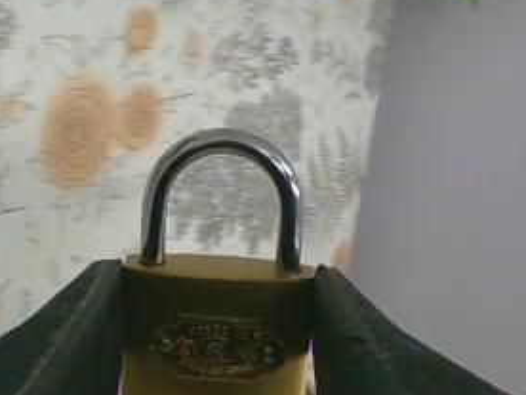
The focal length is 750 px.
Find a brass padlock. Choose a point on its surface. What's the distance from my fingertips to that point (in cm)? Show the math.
Where the fingertips would meet: at (216, 284), depth ≈ 14.9 cm
Brass padlock: at (214, 325), depth ≈ 14.3 cm
Forward = object depth - fingertip depth = 14.3 - 14.9 = -0.6 cm
Right of the fingertips ≈ 0.0 cm
Down from the fingertips ≈ 0.7 cm
Total distance = √(forward² + right² + down²) = √((-0.6)² + 0.0² + 0.7²) = 0.9 cm
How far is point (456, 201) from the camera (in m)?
0.63
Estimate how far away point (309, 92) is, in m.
0.50
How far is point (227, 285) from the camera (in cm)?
14.1
